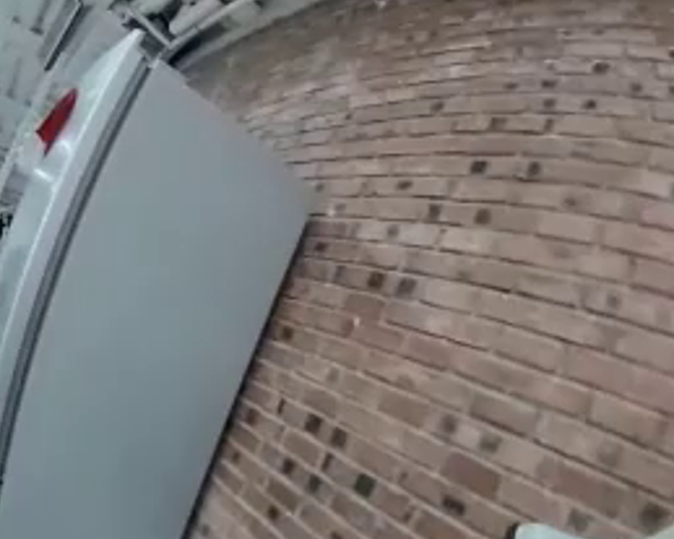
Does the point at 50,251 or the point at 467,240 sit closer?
the point at 50,251

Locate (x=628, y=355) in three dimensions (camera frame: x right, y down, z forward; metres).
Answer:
(0.463, 0.106, 0.558)

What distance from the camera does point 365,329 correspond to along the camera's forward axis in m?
0.850

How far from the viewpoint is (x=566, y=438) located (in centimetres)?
54.9

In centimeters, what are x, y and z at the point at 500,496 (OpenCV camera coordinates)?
(28.2, 34.9, 55.6)

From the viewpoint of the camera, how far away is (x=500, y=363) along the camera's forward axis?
2.178 feet

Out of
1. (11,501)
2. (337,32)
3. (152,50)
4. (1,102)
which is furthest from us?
(1,102)

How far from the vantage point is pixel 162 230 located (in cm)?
71.0

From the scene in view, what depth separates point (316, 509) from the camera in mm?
715

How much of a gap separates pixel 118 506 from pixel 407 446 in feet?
2.087

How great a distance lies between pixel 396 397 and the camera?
73.9 centimetres

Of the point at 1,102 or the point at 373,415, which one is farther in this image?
the point at 1,102

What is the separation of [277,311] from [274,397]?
0.232 meters

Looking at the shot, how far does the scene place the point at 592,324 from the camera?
0.610m

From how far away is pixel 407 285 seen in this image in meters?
0.840

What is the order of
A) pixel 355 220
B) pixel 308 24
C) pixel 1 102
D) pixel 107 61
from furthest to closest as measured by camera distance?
1. pixel 1 102
2. pixel 308 24
3. pixel 355 220
4. pixel 107 61

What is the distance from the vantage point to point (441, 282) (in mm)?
799

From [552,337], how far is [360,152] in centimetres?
68.7

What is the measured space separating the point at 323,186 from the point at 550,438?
830 millimetres

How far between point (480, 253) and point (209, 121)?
0.579 meters

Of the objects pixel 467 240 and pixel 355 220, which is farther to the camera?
pixel 355 220

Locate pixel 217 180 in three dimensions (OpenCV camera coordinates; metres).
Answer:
(-0.235, -0.186, 0.793)

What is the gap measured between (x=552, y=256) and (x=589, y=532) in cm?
46.2
